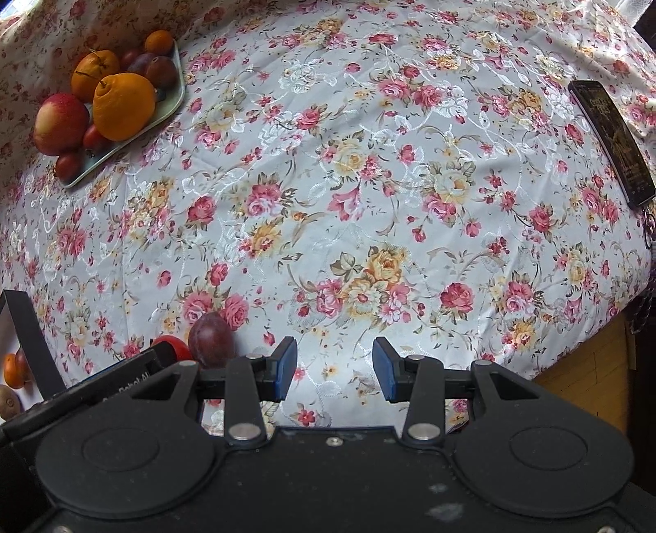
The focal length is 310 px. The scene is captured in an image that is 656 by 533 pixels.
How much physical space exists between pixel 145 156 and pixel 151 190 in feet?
0.14

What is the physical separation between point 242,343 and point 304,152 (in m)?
0.15

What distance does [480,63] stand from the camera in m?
0.23

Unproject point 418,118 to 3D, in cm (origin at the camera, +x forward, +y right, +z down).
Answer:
(22.9, 6.9, -12.7)

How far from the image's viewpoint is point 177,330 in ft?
0.70

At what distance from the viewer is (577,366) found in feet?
2.07

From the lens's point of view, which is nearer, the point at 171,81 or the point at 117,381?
the point at 117,381

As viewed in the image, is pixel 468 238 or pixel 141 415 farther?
pixel 468 238

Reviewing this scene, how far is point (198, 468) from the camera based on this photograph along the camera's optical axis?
0.04m

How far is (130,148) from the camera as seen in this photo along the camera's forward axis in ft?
0.78

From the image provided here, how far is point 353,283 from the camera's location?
215mm

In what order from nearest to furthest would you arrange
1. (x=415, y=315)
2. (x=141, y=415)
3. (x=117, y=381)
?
(x=141, y=415)
(x=117, y=381)
(x=415, y=315)

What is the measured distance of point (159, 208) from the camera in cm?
22.8

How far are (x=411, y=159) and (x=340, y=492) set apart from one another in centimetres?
22.8

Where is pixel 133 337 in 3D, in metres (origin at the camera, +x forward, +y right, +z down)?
(0.214, -0.173, 0.058)

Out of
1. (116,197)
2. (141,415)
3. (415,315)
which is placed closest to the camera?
(141,415)

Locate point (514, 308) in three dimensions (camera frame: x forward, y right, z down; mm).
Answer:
(209, 139, 30)

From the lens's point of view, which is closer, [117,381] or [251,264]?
[117,381]

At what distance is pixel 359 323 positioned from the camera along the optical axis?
8.34 inches

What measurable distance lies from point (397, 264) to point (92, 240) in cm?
28.2

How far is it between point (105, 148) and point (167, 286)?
17.6cm

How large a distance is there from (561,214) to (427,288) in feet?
0.48

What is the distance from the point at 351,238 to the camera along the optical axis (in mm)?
219
